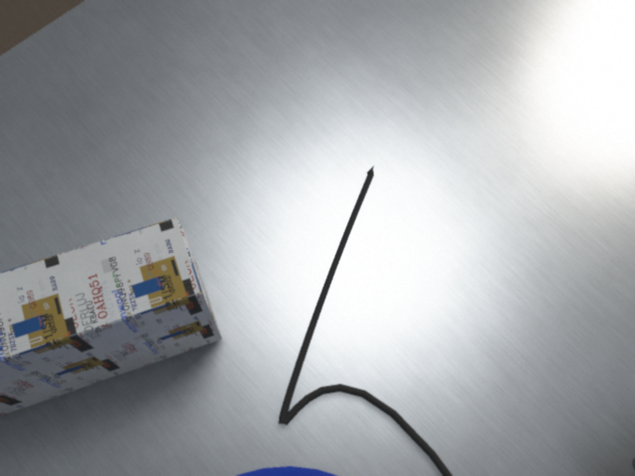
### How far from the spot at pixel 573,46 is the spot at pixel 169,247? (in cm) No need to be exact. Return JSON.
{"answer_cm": 33}

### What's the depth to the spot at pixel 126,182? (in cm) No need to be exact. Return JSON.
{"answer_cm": 43}

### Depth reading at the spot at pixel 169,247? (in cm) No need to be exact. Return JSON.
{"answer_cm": 31}

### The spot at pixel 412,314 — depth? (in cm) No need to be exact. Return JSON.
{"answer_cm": 41}

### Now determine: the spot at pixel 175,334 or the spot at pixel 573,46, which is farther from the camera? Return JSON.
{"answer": "spot at pixel 573,46"}

